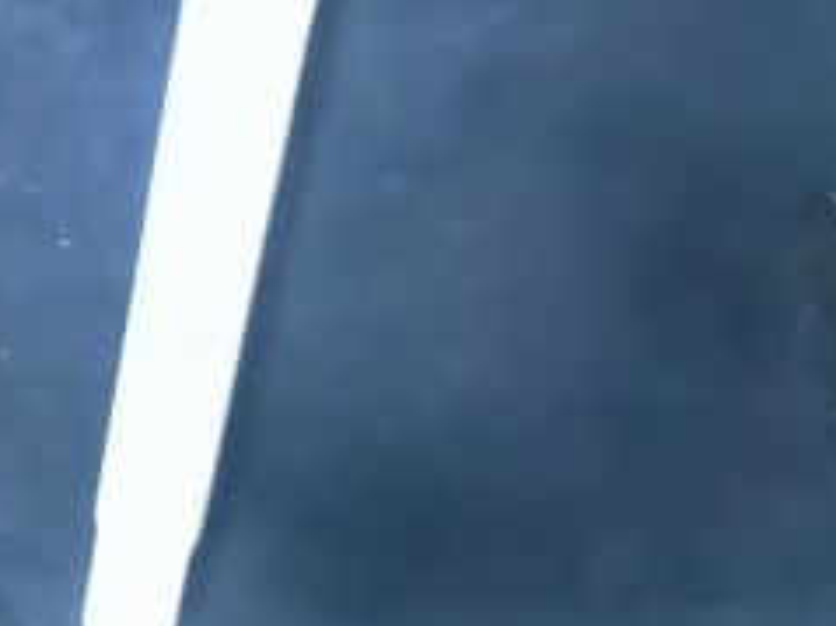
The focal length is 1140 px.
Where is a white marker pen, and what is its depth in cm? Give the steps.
Pixel: (218, 190)
Edge pixels: (152, 178), (273, 200)
Span in the image = √((273 − 152)² + (200 − 178)²) = 123 px
Physical span ≈ 1.8 cm
Depth = focal length × physical span ÷ span in the image = 1140 × 1.8 ÷ 123 = 16.7 cm
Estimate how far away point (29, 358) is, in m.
0.185
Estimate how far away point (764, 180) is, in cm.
16.5
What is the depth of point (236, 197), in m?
0.171
